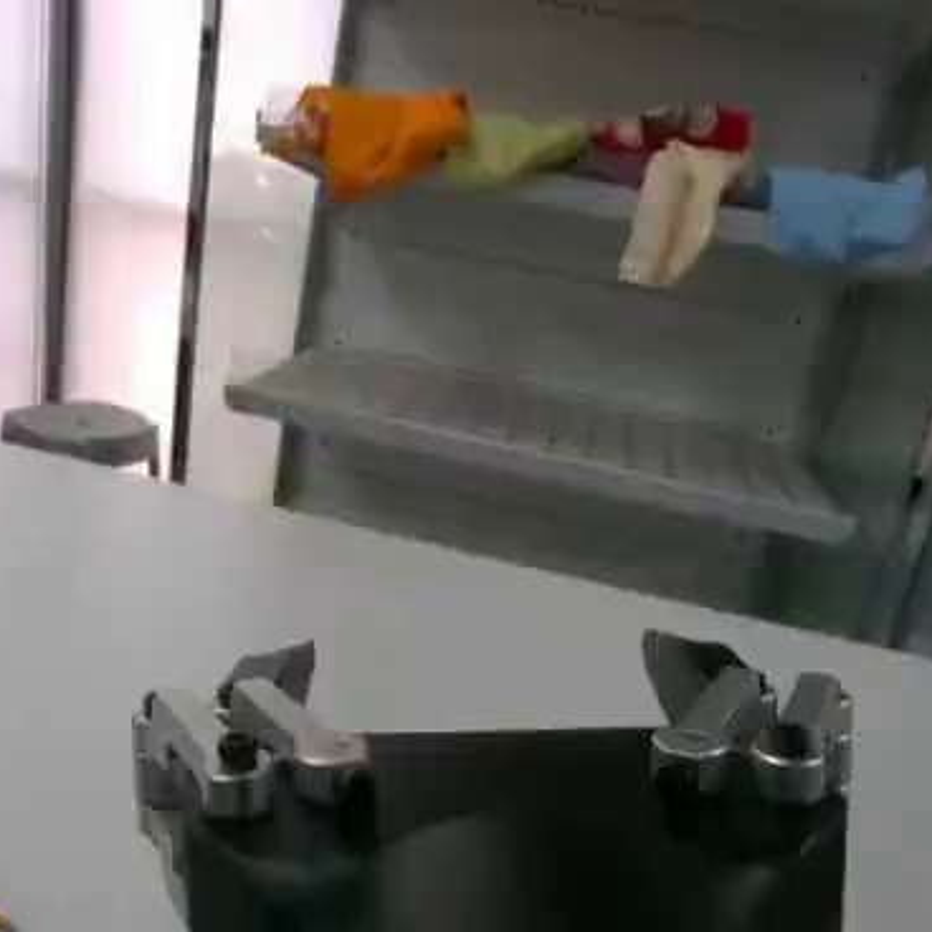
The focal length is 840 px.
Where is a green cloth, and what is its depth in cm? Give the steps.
Pixel: (515, 148)
Edge pixels: (452, 149), (581, 149)
Size in the image = 581 - 452 = 129 px
Real size ≈ 16.6 cm
Distance from the camera = focal length × real size / size in the image = 840 × 16.6 / 129 = 108.1 cm
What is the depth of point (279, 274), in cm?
173.0
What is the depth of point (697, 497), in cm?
114.4
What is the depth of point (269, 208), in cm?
169.9
